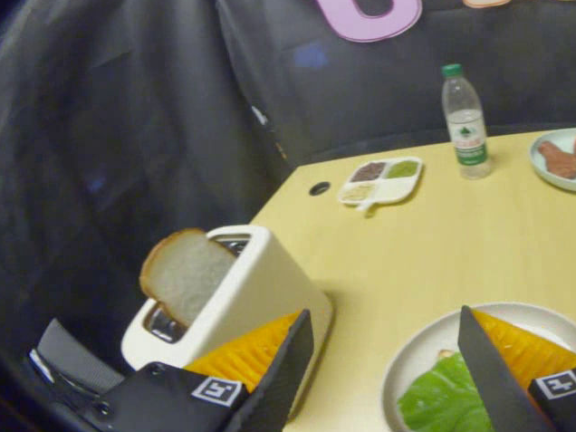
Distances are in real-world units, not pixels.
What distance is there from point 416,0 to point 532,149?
51.5 cm

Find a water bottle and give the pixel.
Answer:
(465, 123)

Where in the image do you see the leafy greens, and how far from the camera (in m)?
(445, 407), 0.184 m

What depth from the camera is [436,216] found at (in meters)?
0.428

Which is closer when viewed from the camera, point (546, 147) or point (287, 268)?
point (287, 268)

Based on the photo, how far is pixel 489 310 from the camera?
0.234 metres

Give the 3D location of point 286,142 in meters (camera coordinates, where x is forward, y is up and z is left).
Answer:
(0.967, 0.275, 0.014)

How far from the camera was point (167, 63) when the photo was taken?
0.734 meters

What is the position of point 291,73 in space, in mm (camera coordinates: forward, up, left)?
(818, 488, 22)

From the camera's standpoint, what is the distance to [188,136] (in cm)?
84.3

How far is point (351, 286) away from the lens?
39.1 centimetres

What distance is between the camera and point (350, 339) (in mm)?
320

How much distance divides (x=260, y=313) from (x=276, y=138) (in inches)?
31.95

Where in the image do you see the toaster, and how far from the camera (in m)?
[255, 290], 0.257 m

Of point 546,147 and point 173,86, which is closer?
point 546,147

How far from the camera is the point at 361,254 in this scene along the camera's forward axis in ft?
1.443

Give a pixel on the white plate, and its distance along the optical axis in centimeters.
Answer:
(428,353), 24.3 centimeters

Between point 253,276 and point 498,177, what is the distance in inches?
18.05

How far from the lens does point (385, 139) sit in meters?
0.813

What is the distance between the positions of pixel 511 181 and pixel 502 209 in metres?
0.093
